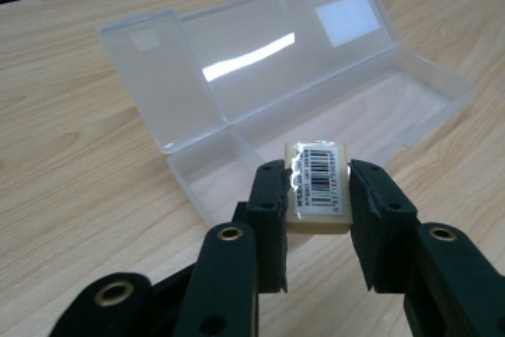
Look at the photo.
is the barcode label over 0.03 meters wide
(Y/N)

N

Estimate how far from the lens the box is.

around 0.198 meters

